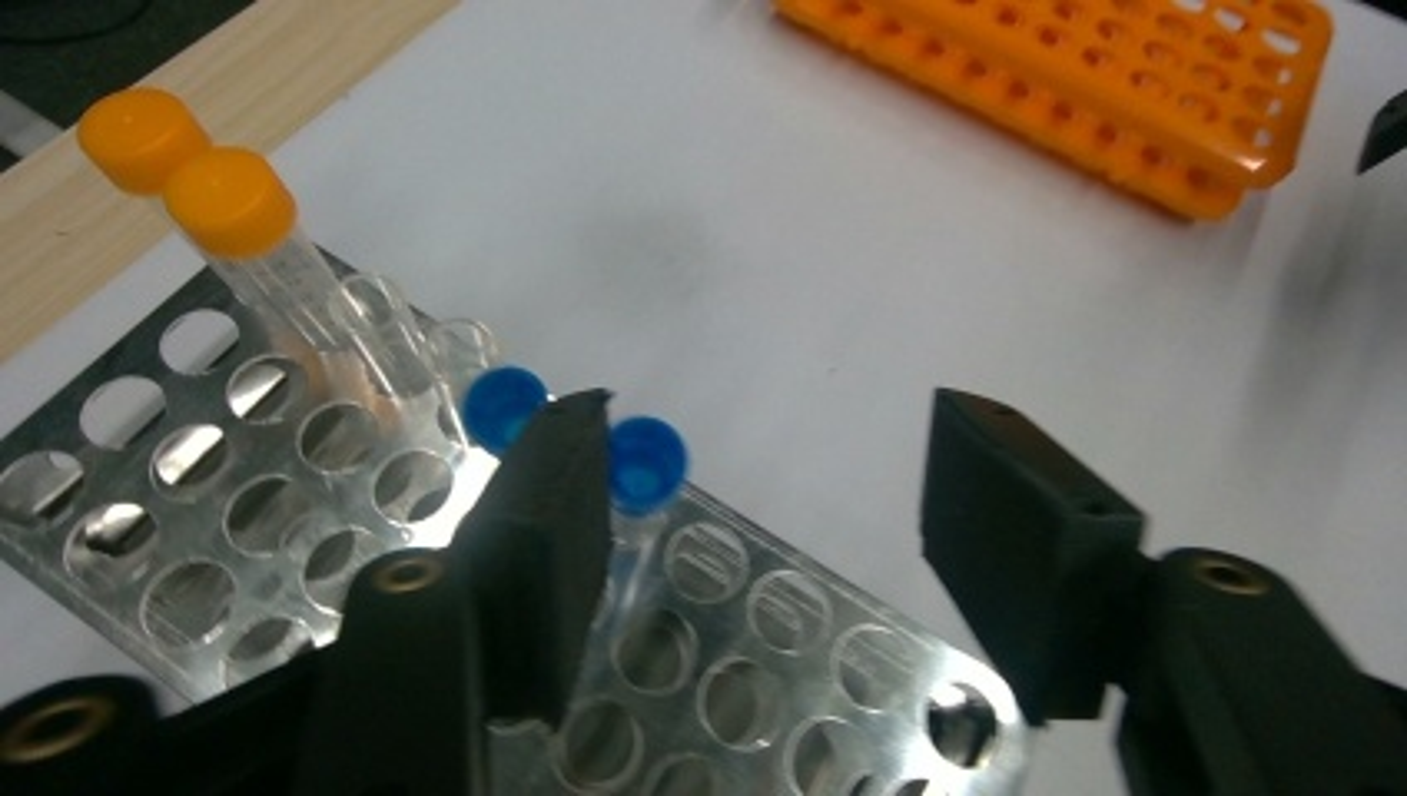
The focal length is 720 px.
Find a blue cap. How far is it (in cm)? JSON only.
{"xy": [506, 396], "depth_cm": 12.4}
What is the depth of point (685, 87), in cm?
33.8
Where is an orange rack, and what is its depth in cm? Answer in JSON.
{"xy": [1156, 87], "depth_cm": 30.8}
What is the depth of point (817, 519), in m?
0.259
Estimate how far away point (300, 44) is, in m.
0.352
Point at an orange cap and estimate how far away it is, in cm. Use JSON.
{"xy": [137, 127], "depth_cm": 14.5}
